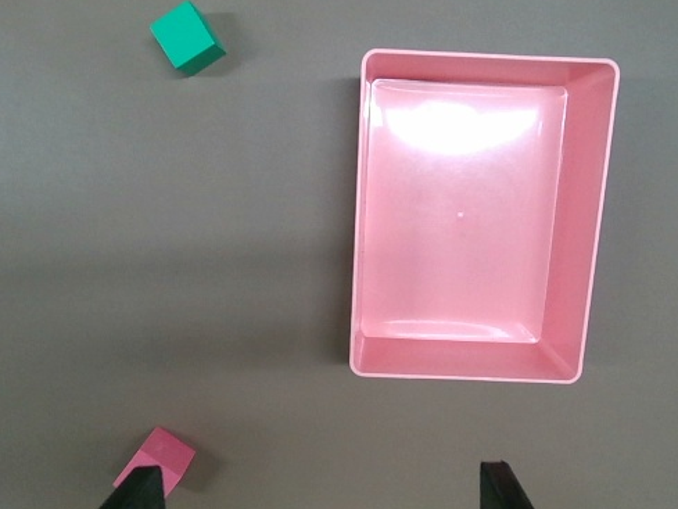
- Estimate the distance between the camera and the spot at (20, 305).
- 65.7 centimetres.
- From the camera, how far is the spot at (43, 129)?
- 62.3 centimetres.
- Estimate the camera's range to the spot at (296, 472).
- 67.8 centimetres.
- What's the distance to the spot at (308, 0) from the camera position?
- 59.1 centimetres.
